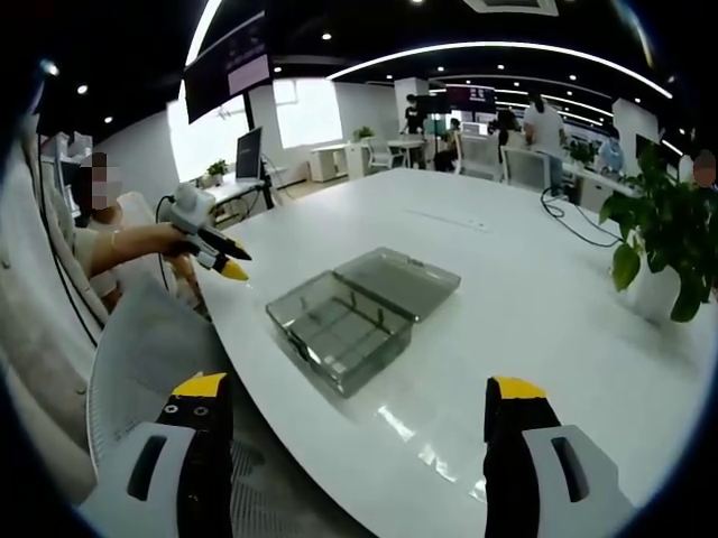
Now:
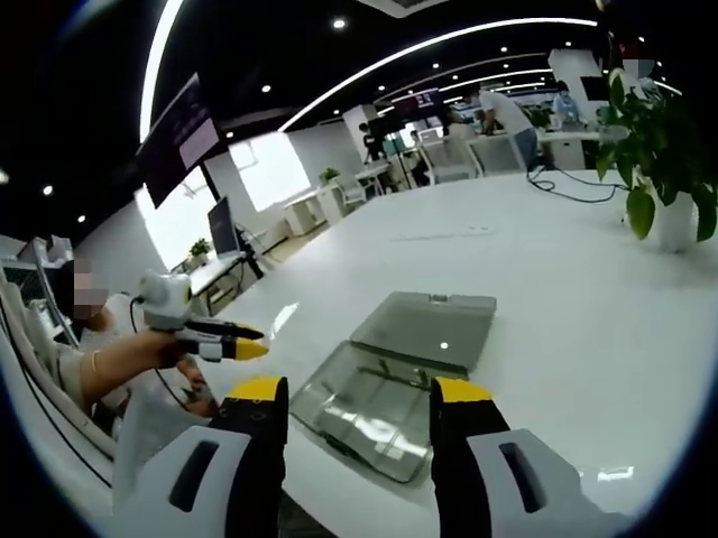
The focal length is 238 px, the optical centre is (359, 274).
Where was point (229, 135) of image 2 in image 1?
[277, 69]
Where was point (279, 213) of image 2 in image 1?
[304, 155]
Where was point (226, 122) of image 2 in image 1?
[277, 57]
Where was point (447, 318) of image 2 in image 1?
[415, 279]
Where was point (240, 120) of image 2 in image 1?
[292, 59]
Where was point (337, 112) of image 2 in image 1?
[389, 77]
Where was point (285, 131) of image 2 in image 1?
[333, 80]
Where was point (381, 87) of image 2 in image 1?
[441, 69]
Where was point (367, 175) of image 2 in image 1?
[399, 145]
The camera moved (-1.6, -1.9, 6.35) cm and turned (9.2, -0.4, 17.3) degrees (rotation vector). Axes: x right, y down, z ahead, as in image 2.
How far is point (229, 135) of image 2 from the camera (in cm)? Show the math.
Same point in image 1: (277, 69)
Lens distortion: too large to triangulate
Depth by eye ≈ 391.4 cm
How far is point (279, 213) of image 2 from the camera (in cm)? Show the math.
Same point in image 1: (304, 155)
Lens distortion: too large to triangulate
Depth by eye ≈ 488.1 cm
